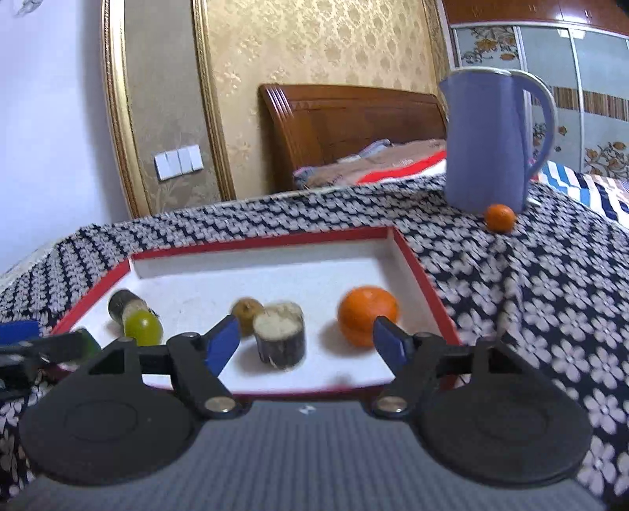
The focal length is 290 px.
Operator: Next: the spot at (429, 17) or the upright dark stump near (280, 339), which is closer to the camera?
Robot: Going with the upright dark stump near (280, 339).
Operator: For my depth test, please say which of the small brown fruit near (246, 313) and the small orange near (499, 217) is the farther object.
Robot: That would be the small orange.
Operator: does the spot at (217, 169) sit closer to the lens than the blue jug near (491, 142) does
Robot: No.
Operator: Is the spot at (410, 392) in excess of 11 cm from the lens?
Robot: No.
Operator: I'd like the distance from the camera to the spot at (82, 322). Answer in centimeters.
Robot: It's 22.6 cm away.
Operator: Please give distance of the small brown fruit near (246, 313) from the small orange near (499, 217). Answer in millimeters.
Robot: I get 327 mm.
